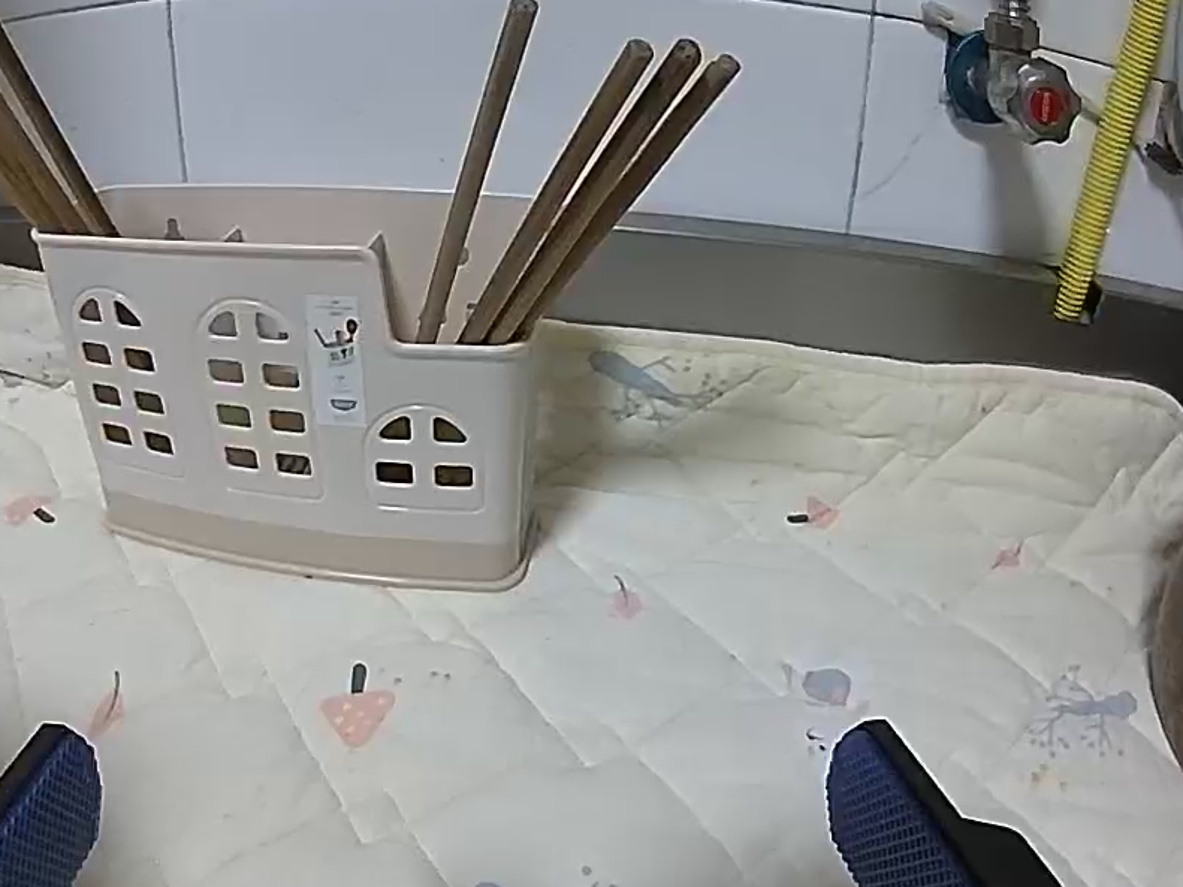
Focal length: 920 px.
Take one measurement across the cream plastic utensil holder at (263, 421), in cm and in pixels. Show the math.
Actual size ≈ 15.4 cm
Edges: (278, 567), (287, 189)
Size in the image = √((287 − 278)² + (567 − 189)²) = 378 px
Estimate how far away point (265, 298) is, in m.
0.31
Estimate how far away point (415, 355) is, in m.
0.31
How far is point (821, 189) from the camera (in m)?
0.39
